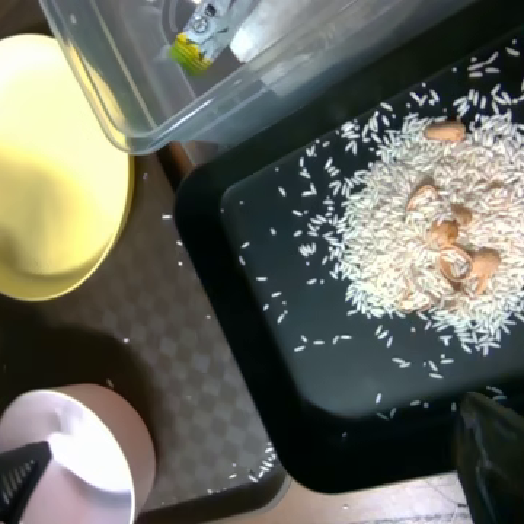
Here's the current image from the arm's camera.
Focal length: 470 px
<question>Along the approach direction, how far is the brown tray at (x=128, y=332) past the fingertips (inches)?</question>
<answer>about 8.2 in</answer>
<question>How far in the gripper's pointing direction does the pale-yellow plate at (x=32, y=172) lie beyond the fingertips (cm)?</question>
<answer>about 27.4 cm</answer>
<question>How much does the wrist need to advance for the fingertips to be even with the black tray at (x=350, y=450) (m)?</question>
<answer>about 0.128 m</answer>
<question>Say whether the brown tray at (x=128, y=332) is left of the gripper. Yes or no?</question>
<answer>yes</answer>
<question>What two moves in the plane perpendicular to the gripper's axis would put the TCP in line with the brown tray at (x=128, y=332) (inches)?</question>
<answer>left by 2.4 in, then down by 4.4 in</answer>
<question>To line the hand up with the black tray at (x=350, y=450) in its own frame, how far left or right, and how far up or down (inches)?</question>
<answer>right by 3.0 in, then down by 5.5 in</answer>
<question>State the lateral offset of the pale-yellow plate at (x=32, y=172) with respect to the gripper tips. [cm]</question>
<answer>left by 13.7 cm</answer>
